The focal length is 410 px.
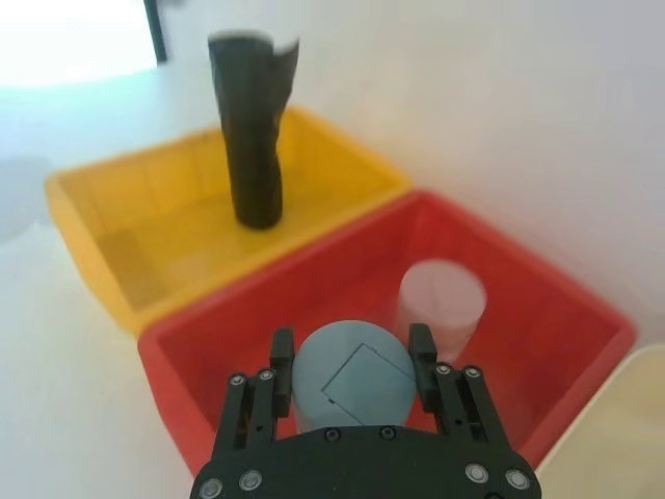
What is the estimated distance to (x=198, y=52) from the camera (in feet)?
2.220

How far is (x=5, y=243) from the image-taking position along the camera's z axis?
14.05 inches

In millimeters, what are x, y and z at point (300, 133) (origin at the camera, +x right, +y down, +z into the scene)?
(-33, -119, 422)

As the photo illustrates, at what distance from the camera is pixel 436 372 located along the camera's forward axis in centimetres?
14.9

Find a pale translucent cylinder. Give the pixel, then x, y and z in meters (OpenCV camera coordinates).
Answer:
[442, 300], at (0.063, 0.030, 0.235)

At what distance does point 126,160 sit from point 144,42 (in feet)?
1.909

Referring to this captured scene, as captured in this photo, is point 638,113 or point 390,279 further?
point 390,279

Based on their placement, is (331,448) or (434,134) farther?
(434,134)

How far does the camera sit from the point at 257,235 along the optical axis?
38.0 centimetres

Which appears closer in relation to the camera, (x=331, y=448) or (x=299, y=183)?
(x=331, y=448)

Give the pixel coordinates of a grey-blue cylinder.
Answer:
(349, 386)

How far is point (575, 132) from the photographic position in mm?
288

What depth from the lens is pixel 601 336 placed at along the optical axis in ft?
0.838

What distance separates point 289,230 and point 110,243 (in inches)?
6.22

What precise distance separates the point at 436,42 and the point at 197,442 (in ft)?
1.110

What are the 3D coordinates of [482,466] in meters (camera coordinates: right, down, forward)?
(0.037, 0.054, 0.101)

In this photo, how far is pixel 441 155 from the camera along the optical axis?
38.5 cm

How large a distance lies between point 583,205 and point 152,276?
0.342 metres

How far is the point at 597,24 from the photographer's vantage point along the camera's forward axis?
253 millimetres
